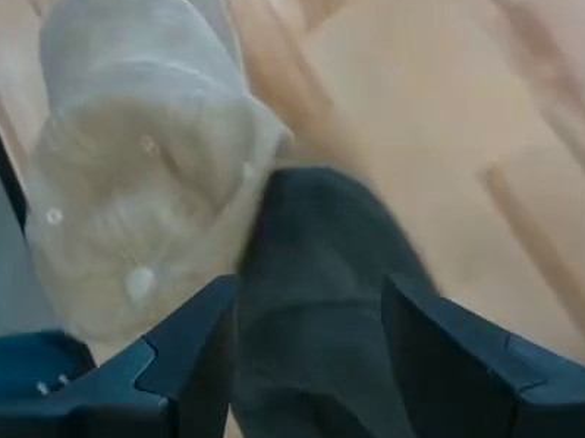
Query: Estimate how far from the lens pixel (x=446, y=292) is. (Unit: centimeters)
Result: 27 centimeters
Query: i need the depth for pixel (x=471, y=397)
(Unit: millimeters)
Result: 71 millimeters
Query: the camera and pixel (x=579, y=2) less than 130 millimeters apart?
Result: nope
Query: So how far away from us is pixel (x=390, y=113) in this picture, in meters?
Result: 0.28 meters
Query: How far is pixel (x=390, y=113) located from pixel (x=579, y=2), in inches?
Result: 4 inches
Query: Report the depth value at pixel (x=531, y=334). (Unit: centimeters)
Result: 25 centimeters
